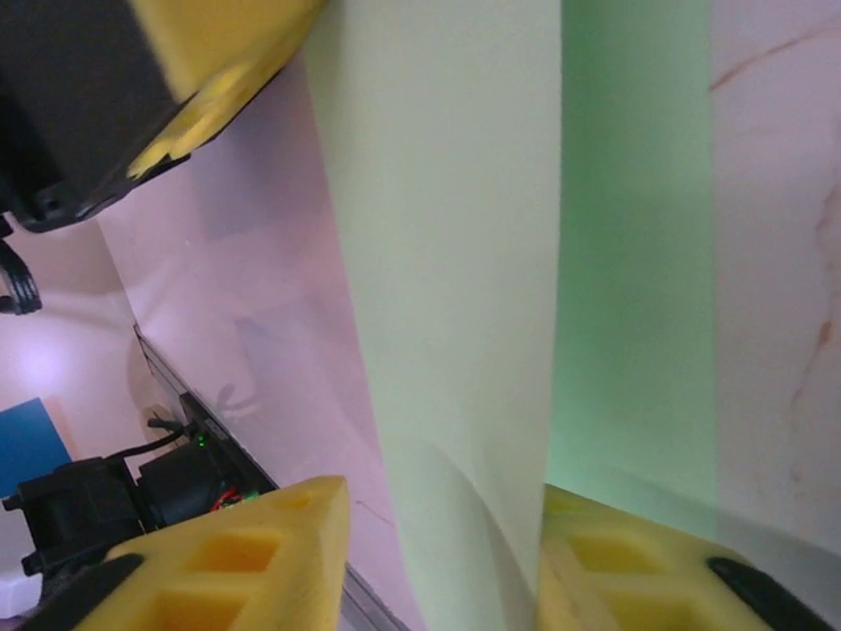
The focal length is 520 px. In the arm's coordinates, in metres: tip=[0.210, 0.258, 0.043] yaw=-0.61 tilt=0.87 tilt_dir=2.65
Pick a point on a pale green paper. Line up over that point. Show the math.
Pale green paper: pixel (635, 380)
Going straight down, the gripper lands at: (529, 427)
Error right in the image ≈ 0.018 m
Error up in the image ≈ 0.021 m
Image right, in the arm's axes = (cos(yaw), sin(yaw)) = (cos(-0.61), sin(-0.61)) = (0.820, -0.573)
Image up, in the arm's axes = (-sin(yaw), cos(yaw)) = (0.573, 0.820)
Move = error right * image right + error up * image up = 0.018 * (0.820, -0.573) + 0.021 * (0.573, 0.820) = (0.027, 0.007) m
New position = tip + move = (0.210, 0.258) + (0.027, 0.007) = (0.237, 0.265) m
Distance to move = sqrt(0.027^2 + 0.007^2) = 0.028 m
Already lined up (within 0.02 m)? 0.028 >= 0.02, so no
